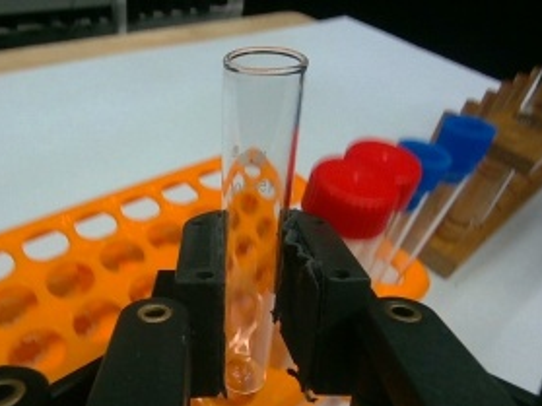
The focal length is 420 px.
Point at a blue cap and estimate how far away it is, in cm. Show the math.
Position in the image: (467, 135)
Endpoints: (437, 137), (480, 158)
Apparent span = √((480 − 437)² + (158 − 137)²) = 48 px
Physical span ≈ 1.5 cm
Depth = focal length × physical span / apparent span = 420 × 1.5 / 48 = 13.1 cm
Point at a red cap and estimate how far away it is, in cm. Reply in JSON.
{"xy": [348, 199], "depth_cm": 8.2}
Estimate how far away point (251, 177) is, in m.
0.07
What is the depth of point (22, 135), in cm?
30.9
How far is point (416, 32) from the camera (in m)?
1.02
